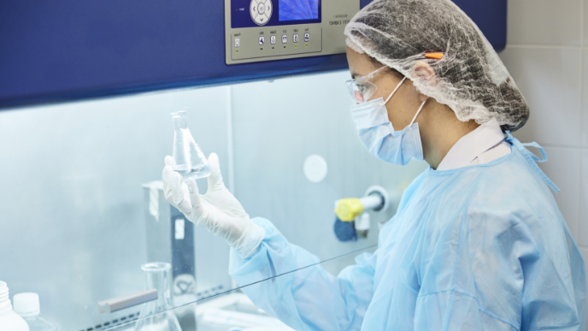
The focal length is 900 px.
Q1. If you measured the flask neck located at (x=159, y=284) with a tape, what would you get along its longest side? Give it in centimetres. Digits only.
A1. 8

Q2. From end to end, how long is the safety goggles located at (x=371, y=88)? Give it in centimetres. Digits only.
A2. 15

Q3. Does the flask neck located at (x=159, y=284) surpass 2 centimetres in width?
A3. Yes

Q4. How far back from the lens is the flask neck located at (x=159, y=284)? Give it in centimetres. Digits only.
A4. 141

